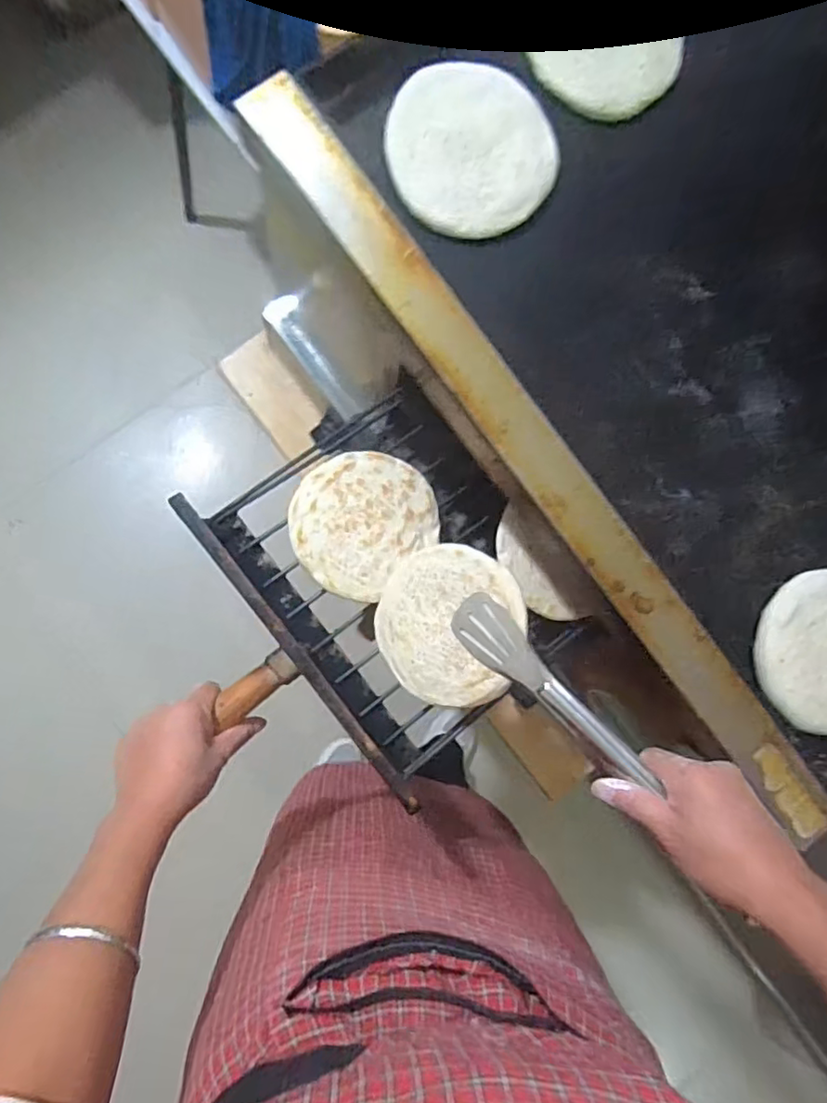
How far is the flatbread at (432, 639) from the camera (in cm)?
48.4
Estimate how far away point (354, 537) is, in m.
0.509
